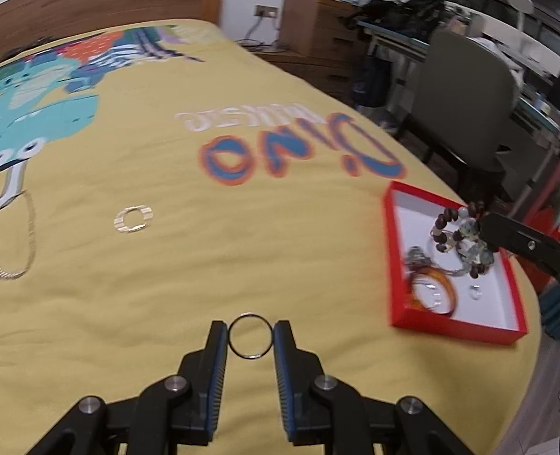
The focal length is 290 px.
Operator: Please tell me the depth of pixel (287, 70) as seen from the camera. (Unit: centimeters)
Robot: 152 cm
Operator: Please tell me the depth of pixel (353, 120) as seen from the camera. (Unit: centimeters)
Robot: 60 cm
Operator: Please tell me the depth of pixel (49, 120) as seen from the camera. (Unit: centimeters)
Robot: 44 cm
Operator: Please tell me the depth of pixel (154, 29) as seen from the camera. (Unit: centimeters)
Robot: 97 cm
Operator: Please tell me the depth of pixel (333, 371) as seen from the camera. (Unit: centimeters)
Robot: 22 cm
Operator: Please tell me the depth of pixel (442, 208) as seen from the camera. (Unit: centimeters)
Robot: 38 cm
